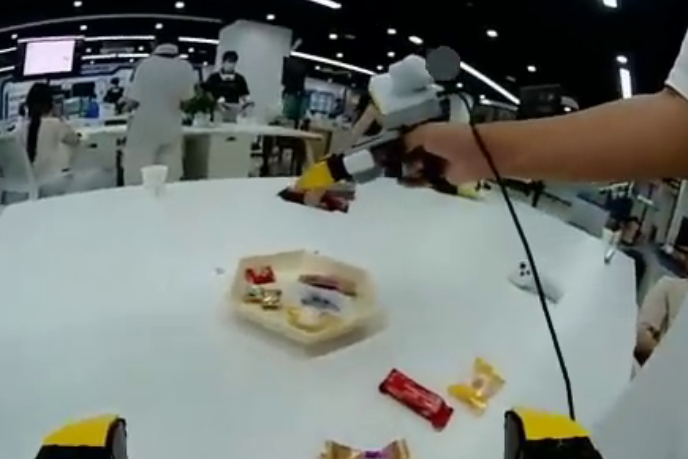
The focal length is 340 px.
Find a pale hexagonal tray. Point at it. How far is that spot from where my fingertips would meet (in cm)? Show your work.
Where the fingertips would meet: pixel (302, 391), depth ≈ 12.4 cm
Pale hexagonal tray: pixel (304, 318), depth ≈ 39.3 cm
Forward = object depth − fingertip depth = 39.3 − 12.4 = 26.9 cm
Right of the fingertips ≈ -0.3 cm
Down from the fingertips ≈ 1.7 cm
Distance = √(forward² + right² + down²) = √(26.9² + (-0.3)² + 1.7²) = 27.0 cm
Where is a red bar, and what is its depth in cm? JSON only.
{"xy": [416, 398], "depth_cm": 31.4}
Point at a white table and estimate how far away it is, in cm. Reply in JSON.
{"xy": [111, 334], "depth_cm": 34.5}
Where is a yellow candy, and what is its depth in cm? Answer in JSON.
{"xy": [478, 386], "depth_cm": 32.8}
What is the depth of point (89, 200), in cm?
76.0
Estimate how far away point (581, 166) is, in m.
0.244
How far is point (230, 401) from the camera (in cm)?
29.9
